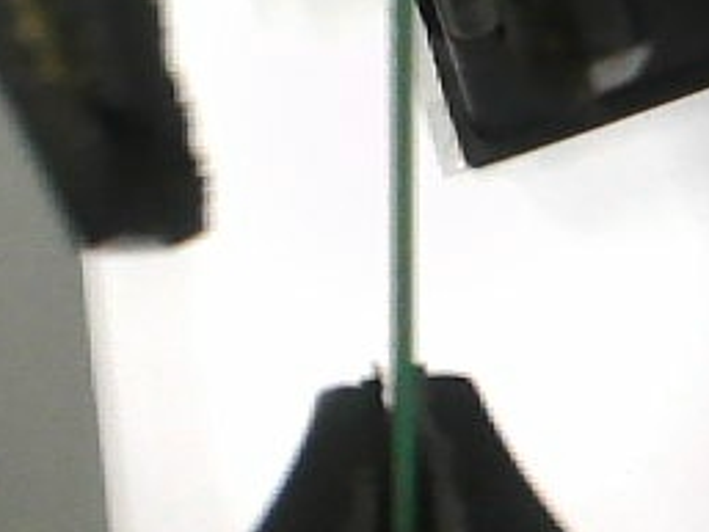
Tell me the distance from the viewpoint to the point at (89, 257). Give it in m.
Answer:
0.365 m.
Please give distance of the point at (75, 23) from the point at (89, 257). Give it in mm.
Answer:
265 mm.
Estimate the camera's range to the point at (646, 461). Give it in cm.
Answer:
29.4 cm.
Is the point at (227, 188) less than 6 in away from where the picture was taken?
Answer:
No.
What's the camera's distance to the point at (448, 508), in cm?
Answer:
9.3 cm.
